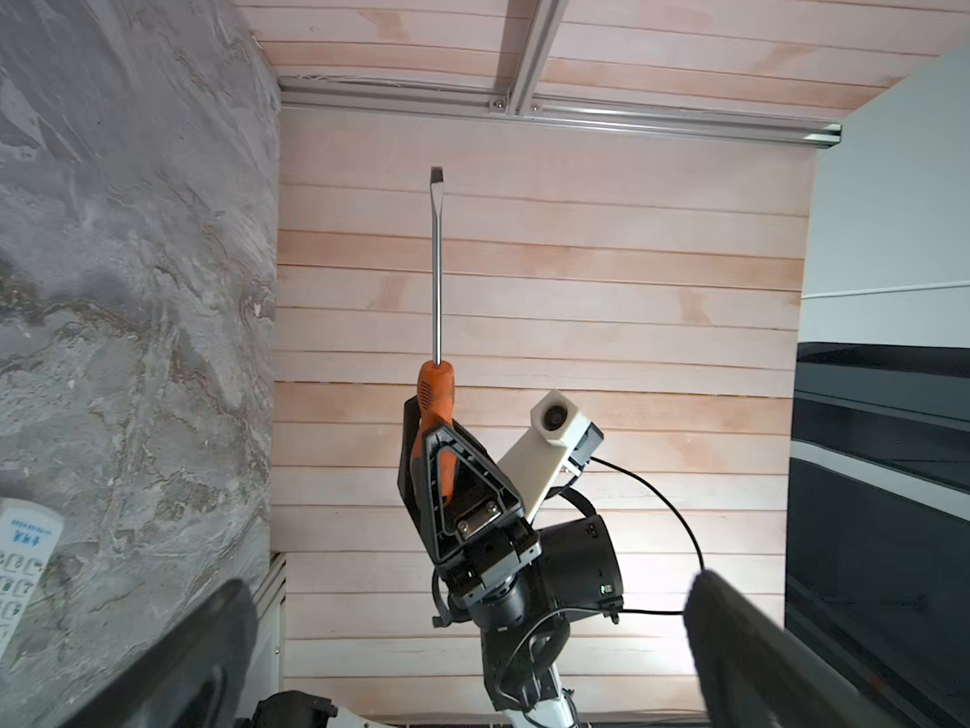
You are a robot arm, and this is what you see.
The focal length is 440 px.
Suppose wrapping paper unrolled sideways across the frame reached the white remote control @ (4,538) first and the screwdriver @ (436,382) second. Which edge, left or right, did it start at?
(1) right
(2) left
2
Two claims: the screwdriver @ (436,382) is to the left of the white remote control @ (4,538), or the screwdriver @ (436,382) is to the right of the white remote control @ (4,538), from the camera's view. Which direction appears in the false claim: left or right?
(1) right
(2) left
2
